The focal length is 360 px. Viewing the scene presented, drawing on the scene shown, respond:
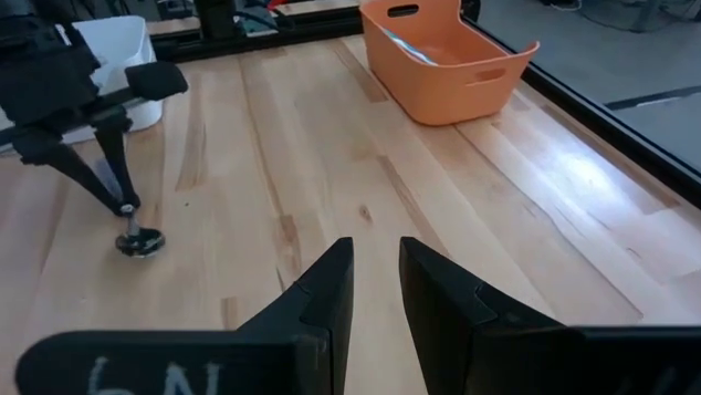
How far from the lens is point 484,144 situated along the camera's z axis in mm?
378

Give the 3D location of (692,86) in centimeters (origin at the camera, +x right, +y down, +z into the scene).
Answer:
(195.8, -63.3, 204.1)

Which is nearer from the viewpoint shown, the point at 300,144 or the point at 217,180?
the point at 217,180

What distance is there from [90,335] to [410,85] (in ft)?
1.245

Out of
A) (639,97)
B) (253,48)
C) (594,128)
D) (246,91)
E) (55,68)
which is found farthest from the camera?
(639,97)

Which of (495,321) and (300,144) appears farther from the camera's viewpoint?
(300,144)

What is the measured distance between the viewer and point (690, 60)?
88.35 inches

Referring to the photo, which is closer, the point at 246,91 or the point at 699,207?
the point at 699,207

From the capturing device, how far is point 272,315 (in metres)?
0.061

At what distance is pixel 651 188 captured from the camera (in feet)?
1.078

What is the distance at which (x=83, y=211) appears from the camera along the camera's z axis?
12.69 inches

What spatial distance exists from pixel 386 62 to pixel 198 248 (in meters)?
0.292

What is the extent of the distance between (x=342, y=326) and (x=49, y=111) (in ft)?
0.956

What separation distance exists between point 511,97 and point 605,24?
3.042 meters

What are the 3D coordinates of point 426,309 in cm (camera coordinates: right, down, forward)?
(1.8, 2.6, 8.4)

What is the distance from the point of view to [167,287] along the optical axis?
26.8 cm

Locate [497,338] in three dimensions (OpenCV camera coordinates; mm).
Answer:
(23, 22, 56)

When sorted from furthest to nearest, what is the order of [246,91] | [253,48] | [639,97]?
1. [639,97]
2. [253,48]
3. [246,91]

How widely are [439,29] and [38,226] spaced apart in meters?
0.515

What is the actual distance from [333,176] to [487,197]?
0.472ft

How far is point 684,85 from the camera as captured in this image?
6.735 feet

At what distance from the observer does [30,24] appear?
250mm

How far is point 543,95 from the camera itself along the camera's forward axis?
0.442m
